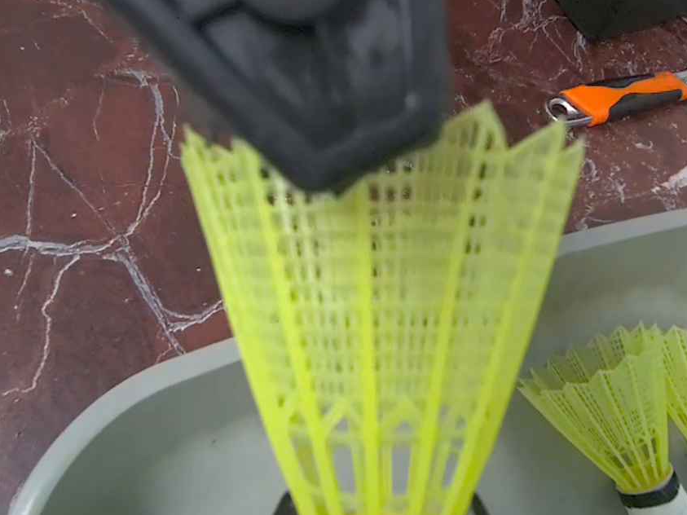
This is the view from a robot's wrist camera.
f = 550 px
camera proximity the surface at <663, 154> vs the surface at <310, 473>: the surface at <310, 473>
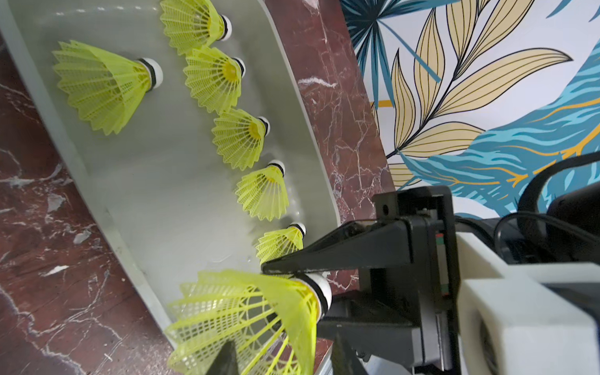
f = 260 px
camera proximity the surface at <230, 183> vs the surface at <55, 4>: the surface at <55, 4>
